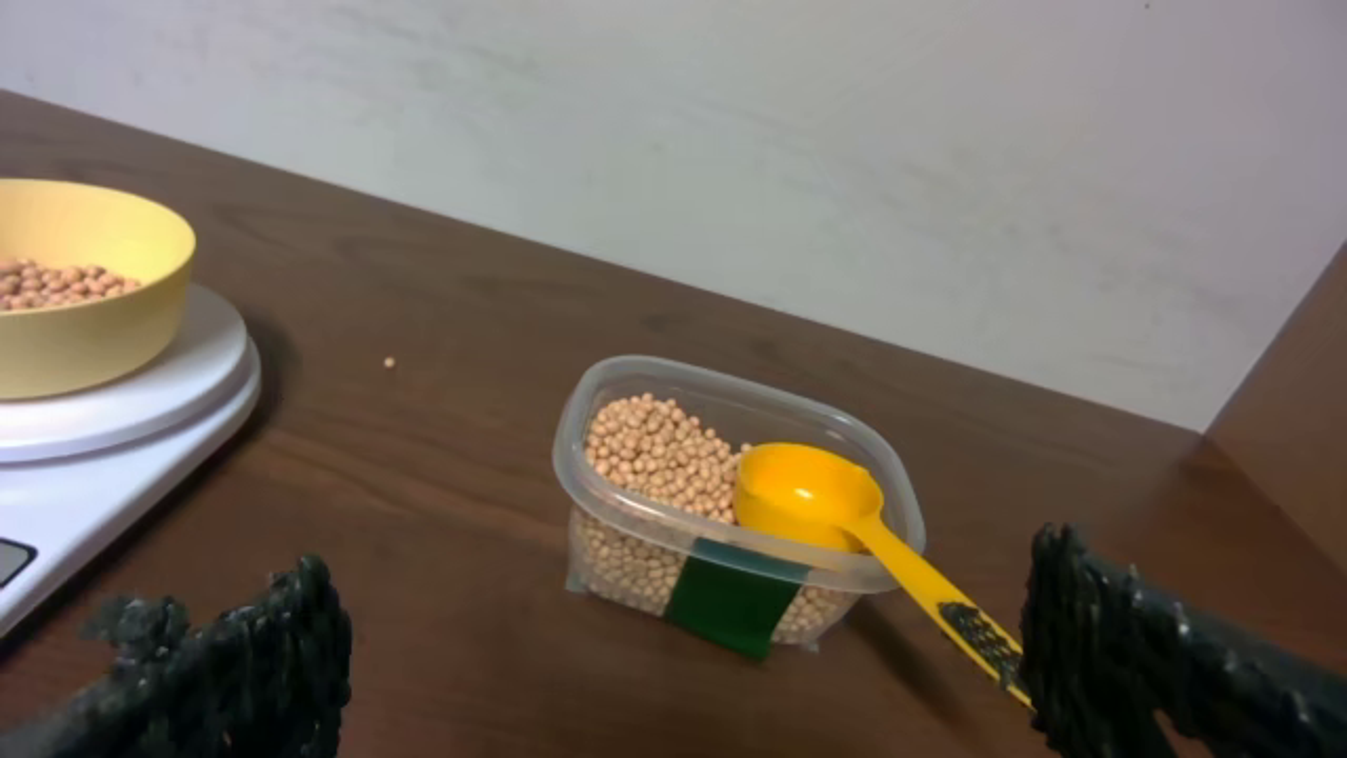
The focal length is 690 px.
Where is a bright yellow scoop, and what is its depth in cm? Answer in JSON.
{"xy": [807, 495], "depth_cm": 30.2}
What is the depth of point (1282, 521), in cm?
54.4
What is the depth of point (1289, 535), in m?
0.525
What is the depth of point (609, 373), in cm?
32.4
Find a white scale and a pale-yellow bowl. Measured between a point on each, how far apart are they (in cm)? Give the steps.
White scale: pixel (106, 443), depth: about 26.0 cm
Pale-yellow bowl: pixel (72, 224), depth: about 31.0 cm
Gap across the image: about 11.1 cm
Depth gap = 31.0 - 26.0 = 5.0 cm
Straight-line distance = sqrt(gap across the image^2 + depth gap^2) = sqrt(11.1^2 + 5.0^2) = 12.2 cm
